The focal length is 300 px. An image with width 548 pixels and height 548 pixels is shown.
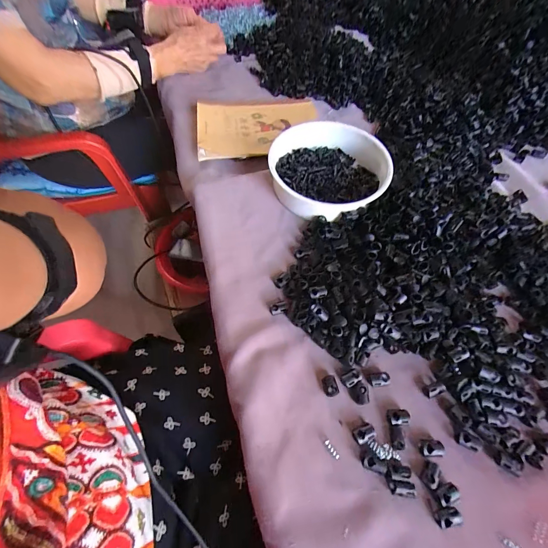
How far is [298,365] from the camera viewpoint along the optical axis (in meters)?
0.31

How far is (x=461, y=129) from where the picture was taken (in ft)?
1.50

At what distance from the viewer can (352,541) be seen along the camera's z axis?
23.8cm

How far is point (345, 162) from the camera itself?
43.9 centimetres

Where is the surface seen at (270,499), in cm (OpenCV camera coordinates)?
(-0.3, 19.3, 25.3)

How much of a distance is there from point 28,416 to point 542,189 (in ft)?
2.11

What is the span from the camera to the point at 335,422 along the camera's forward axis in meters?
0.28

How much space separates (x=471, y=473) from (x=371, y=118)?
1.742ft

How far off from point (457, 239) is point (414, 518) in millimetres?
288

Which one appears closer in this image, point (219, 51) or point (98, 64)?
point (98, 64)

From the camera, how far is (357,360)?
0.30 meters

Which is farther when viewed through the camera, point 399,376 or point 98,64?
point 98,64

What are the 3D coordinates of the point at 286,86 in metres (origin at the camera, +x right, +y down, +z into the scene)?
(0.022, -0.345, 0.541)

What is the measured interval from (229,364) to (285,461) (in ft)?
0.34

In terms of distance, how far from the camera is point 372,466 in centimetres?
25.9

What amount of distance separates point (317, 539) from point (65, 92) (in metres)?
0.68

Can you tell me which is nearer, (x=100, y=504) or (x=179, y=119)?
(x=100, y=504)

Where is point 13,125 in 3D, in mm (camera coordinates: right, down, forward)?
(-501, -286, 568)

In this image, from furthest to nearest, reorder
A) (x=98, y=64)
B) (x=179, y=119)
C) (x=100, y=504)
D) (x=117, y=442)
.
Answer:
(x=179, y=119)
(x=98, y=64)
(x=117, y=442)
(x=100, y=504)

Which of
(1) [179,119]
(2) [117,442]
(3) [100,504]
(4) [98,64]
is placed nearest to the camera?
(3) [100,504]

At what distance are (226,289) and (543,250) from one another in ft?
1.27

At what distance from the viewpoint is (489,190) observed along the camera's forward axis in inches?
15.55

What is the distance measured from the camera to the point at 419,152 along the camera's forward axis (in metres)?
0.43
